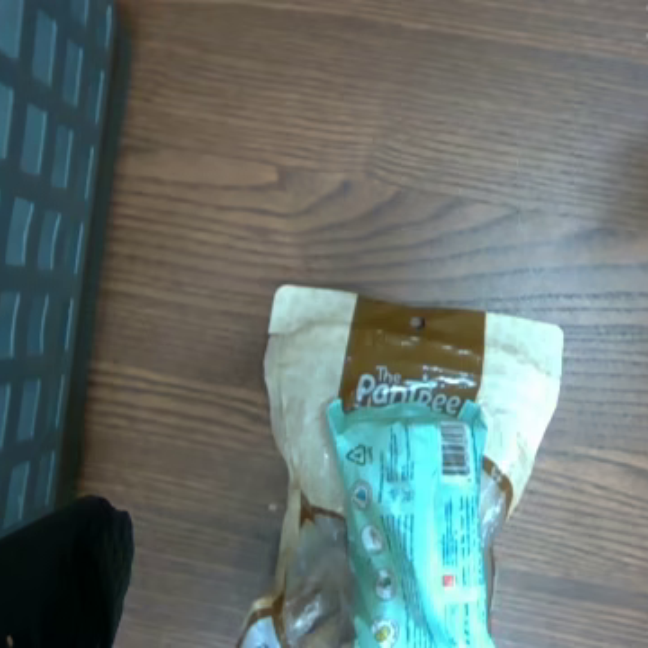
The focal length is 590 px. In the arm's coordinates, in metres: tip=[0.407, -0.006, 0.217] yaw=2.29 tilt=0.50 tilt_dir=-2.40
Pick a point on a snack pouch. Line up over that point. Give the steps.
Snack pouch: at (423, 369)
Where the gripper would land: (403, 412)
Gap right in the image ~ 0.010 m
Gap up in the image ~ 0.019 m
Image right, in the arm's axes = (cos(yaw), sin(yaw)) = (cos(2.29), sin(2.29)) = (-0.659, 0.752)
Image up, in the arm's axes = (-sin(yaw), cos(yaw)) = (-0.752, -0.659)
Move = gap right * image right + gap up * image up = 0.010 * (-0.659, 0.752) + 0.019 * (-0.752, -0.659) = (-0.021, -0.005) m
Goal = tip + move = (0.407, -0.006) + (-0.021, -0.005) = (0.386, -0.011) m
Length of the move = sqrt((-0.021)**2 + (-0.005)**2) = 0.022 m
Lined up before the move (within 0.02 m)? 0.022 >= 0.02, so no
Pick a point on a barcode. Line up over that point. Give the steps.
Barcode: at (456, 431)
Where the gripper would land: (403, 412)
Gap right in the image ~ 0.025 m
Gap up in the image ~ -0.009 m
Image right, in the arm's axes = (cos(yaw), sin(yaw)) = (cos(2.29), sin(2.29)) = (-0.659, 0.752)
Image up, in the arm's axes = (-sin(yaw), cos(yaw)) = (-0.752, -0.659)
Move = gap right * image right + gap up * image up = 0.025 * (-0.659, 0.752) + (-0.009) * (-0.752, -0.659) = (-0.010, 0.025) m
Goal = tip + move = (0.407, -0.006) + (-0.010, 0.025) = (0.397, 0.019) m
Length of the move = sqrt((-0.010)**2 + 0.025**2) = 0.027 m
Lined up before the move (within 0.02 m)? 0.027 >= 0.02, so no
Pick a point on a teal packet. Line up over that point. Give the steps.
Teal packet: at (407, 447)
Where the gripper would land: (403, 412)
Gap right in the image ~ 0.002 m
Gap up in the image ~ -0.015 m
Image right, in the arm's axes = (cos(yaw), sin(yaw)) = (cos(2.29), sin(2.29)) = (-0.659, 0.752)
Image up, in the arm's axes = (-sin(yaw), cos(yaw)) = (-0.752, -0.659)
Move = gap right * image right + gap up * image up = 0.002 * (-0.659, 0.752) + (-0.015) * (-0.752, -0.659) = (0.010, 0.011) m
Goal = tip + move = (0.407, -0.006) + (0.010, 0.011) = (0.417, 0.005) m
Length of the move = sqrt(0.010**2 + 0.011**2) = 0.015 m
Lined up before the move (within 0.02 m)? 0.015 < 0.02, so yes
